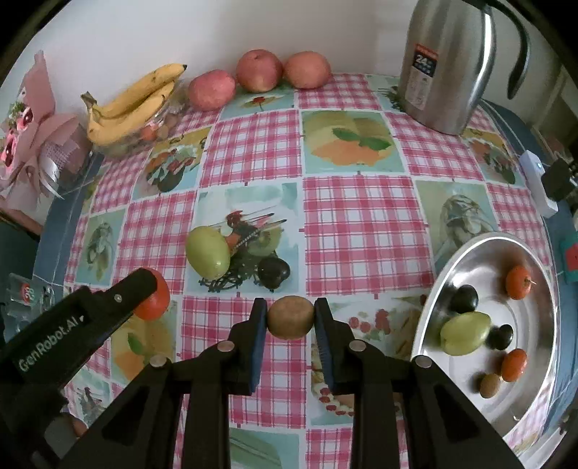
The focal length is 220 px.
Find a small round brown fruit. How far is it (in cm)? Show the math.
Location: (290, 318)
Edge pixels: (290, 295), (290, 340)
Size in pixels = 340 - 295 = 45 px
Physical size ~ 2.3 cm
Depth = focal length * physical size / size in pixels = 220 * 2.3 / 45 = 11.2 cm
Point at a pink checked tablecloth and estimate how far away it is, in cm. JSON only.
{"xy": [361, 224], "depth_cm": 19.8}
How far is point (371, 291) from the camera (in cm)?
17.8
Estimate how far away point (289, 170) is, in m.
0.228
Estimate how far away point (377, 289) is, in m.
0.178
